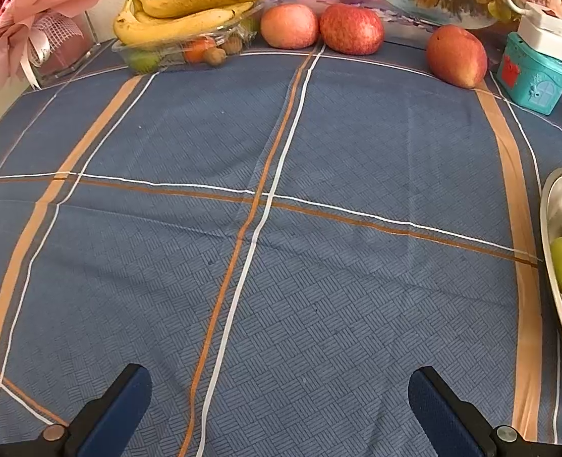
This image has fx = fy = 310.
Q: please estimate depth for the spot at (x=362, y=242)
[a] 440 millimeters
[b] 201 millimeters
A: [b]
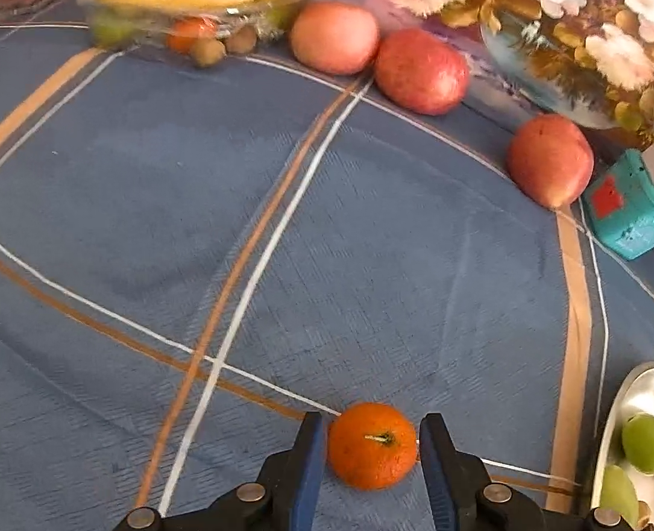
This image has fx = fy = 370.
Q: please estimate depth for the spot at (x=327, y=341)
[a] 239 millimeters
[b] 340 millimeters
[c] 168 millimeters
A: [c]
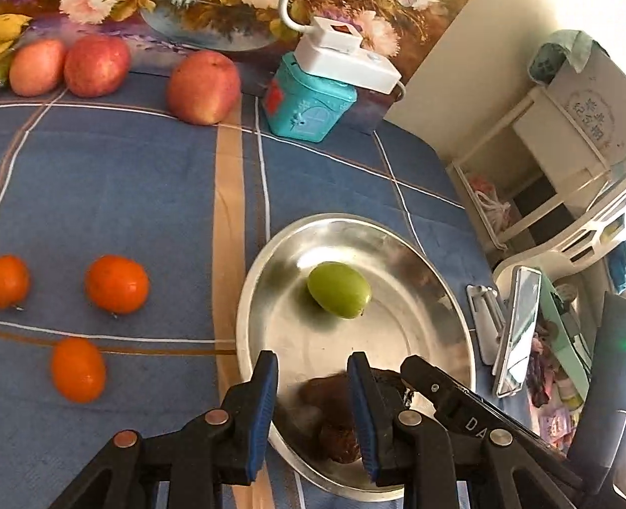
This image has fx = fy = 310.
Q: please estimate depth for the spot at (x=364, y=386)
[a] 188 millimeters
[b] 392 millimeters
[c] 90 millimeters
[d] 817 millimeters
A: [c]
